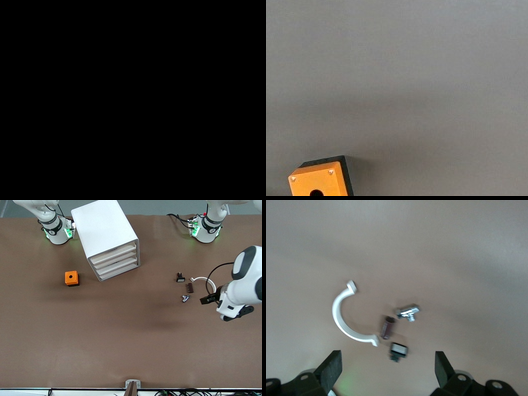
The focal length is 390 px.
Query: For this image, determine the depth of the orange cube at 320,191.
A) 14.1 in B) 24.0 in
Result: B) 24.0 in
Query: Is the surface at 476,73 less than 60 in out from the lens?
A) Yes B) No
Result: A) Yes
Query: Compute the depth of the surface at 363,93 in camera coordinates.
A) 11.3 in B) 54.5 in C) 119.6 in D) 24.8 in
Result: D) 24.8 in
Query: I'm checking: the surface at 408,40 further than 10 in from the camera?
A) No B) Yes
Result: B) Yes
